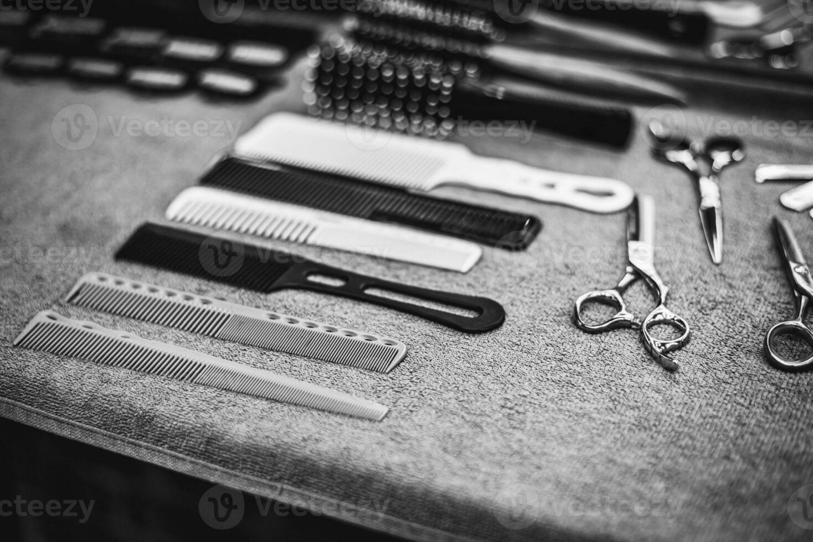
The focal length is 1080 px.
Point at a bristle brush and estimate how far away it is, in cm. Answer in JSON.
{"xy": [444, 98], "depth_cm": 67.3}
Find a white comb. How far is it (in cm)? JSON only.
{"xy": [420, 161], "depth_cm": 65.3}
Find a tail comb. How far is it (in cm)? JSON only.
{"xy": [183, 366], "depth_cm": 53.8}
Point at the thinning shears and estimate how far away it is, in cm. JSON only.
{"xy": [630, 277], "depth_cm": 56.8}
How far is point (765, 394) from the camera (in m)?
0.514
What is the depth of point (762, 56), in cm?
73.4
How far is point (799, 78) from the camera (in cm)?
69.7
